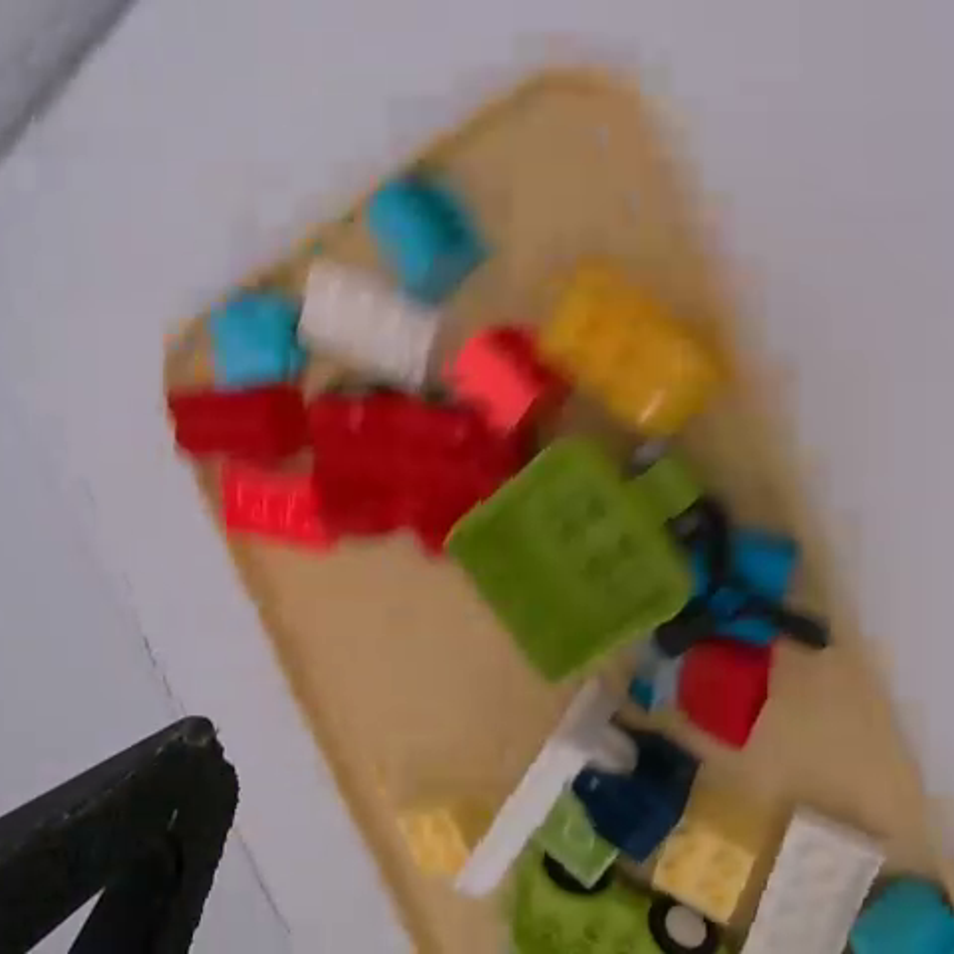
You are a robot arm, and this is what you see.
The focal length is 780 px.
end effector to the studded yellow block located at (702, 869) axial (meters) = 0.127
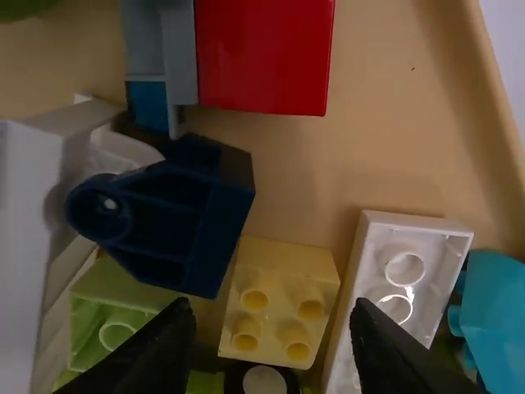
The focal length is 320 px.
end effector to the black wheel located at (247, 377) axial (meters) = 0.008
